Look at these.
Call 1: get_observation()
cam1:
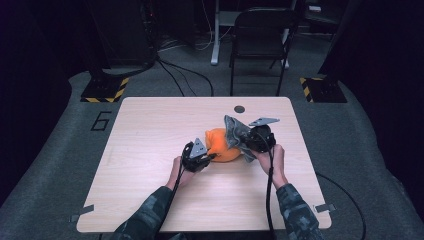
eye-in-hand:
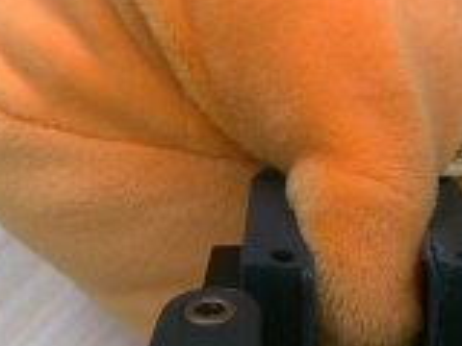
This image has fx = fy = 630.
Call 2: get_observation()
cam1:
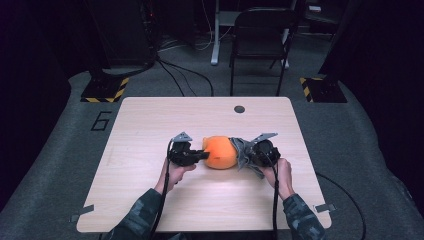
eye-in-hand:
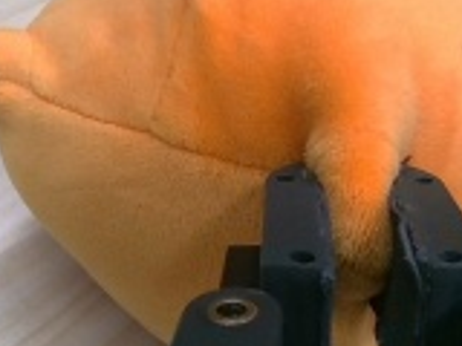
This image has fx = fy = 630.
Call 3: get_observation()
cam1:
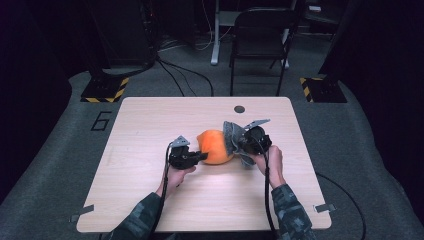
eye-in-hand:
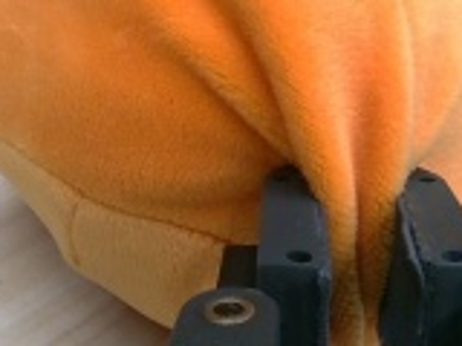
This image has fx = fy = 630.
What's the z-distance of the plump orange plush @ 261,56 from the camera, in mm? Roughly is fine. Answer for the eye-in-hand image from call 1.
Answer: 104 mm.
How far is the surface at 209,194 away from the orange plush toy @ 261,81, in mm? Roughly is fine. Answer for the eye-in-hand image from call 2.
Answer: It comes to 26 mm.
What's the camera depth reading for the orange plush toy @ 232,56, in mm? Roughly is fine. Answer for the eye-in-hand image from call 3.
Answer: The camera is 89 mm from the orange plush toy @ 232,56.
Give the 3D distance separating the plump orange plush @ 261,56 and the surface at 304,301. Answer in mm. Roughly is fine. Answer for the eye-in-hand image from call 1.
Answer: Looks like 45 mm.
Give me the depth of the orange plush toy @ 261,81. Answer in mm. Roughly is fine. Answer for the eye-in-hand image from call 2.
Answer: That's 119 mm.
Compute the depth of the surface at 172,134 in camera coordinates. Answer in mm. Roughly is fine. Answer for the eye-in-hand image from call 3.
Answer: I'd say 96 mm.
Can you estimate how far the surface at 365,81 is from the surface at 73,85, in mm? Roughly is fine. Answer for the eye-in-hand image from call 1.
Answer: Estimated: 55 mm.
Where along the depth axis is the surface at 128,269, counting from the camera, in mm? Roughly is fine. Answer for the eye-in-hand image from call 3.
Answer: The camera is 111 mm from the surface at 128,269.
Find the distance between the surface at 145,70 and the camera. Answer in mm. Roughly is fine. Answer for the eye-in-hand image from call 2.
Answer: Its depth is about 126 mm.
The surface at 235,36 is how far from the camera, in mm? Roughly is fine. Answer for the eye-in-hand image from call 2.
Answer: I'd estimate 121 mm.
